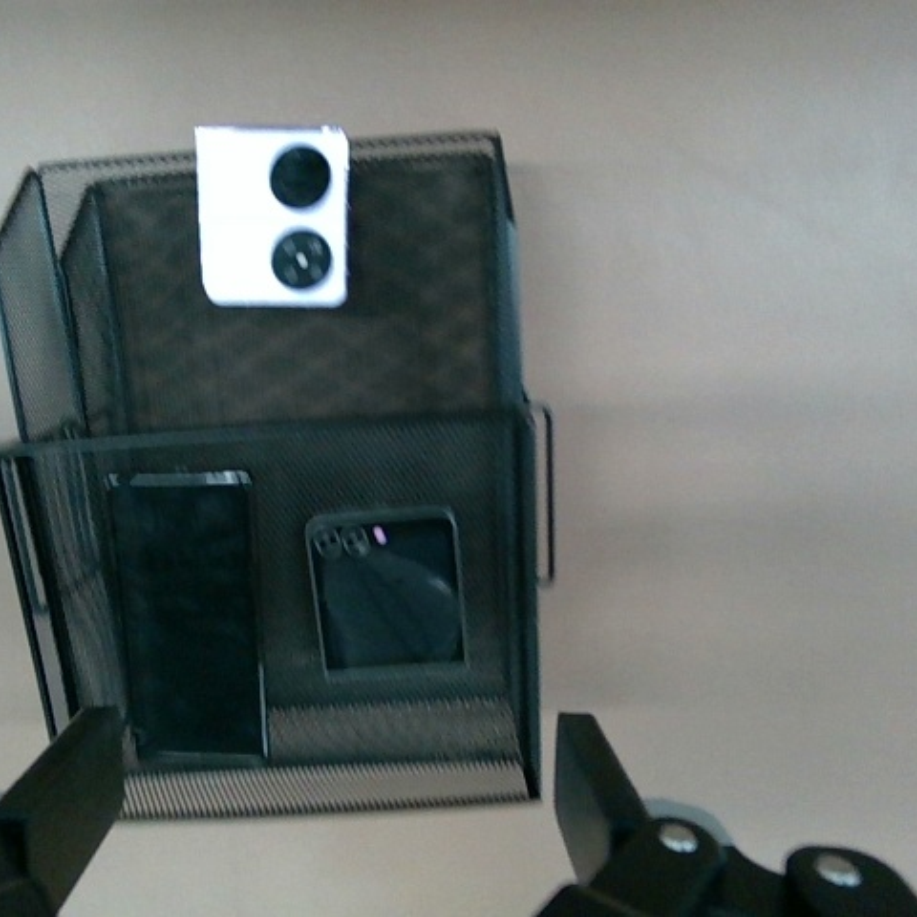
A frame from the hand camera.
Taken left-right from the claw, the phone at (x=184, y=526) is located 10.2 centimetres to the left.
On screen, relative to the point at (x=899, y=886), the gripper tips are higher.
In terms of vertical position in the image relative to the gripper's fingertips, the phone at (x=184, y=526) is further up.
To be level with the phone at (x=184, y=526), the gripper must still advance 24.2 centimetres.
